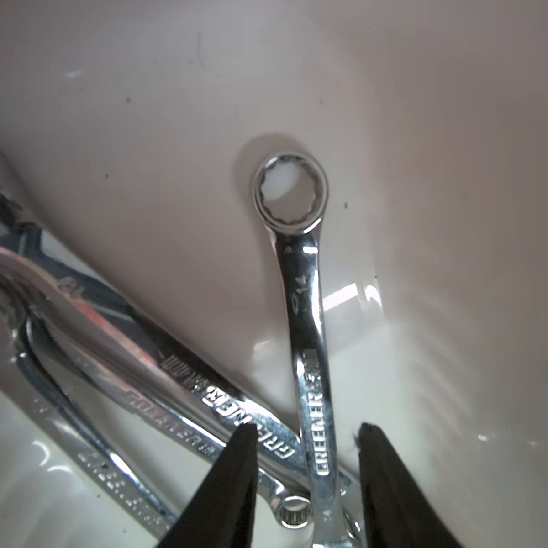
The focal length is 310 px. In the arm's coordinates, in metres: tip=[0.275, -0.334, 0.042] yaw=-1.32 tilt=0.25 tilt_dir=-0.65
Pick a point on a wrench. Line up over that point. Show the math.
Wrench: pixel (307, 331)
Spot straight below the gripper: (296, 400)
Offset right in the image ≈ 0.004 m
Offset up in the image ≈ 0.027 m
Image right, in the arm's axes = (cos(yaw), sin(yaw)) = (cos(-1.32), sin(-1.32)) = (0.248, -0.969)
Image up, in the arm's axes = (-sin(yaw), cos(yaw)) = (0.969, 0.248)
Move = offset right × image right + offset up × image up = 0.004 × (0.248, -0.969) + 0.027 × (0.969, 0.248) = (0.027, 0.003) m
Target = tip + move = (0.275, -0.334) + (0.027, 0.003) = (0.302, -0.331) m
Distance to move = √(0.027² + 0.003²) = 0.027 m
Already lined up (within 0.02 m)? 0.027 ≥ 0.02, so no
